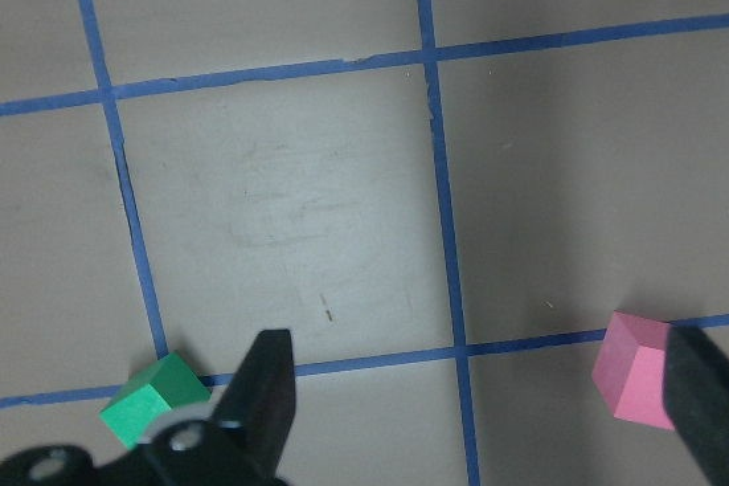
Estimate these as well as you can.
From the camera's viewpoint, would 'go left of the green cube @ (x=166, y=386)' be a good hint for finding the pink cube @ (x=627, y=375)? no
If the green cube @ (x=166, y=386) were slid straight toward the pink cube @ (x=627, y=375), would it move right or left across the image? right
